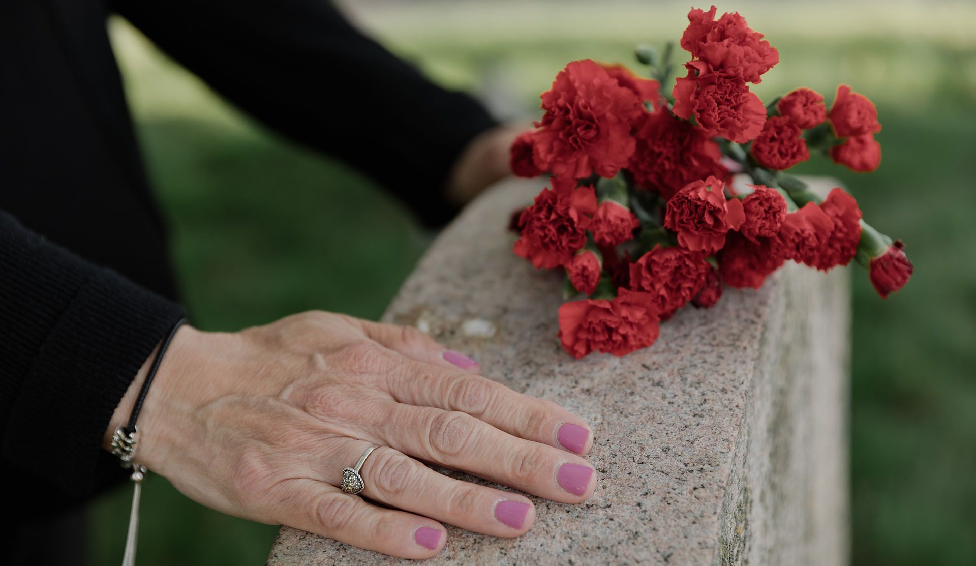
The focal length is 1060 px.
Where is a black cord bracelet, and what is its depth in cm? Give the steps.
Location: (130, 427)
Edge pixels: (122, 465), (181, 318)
Apparent size = √((181 - 122)² + (465 - 318)²) = 158 px
True size ≈ 5.8 cm
Depth = focal length × true size / apparent size = 1060 × 5.8 / 158 = 38.9 cm
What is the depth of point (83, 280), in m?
0.392
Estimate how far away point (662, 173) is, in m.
0.388
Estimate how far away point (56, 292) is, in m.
0.389
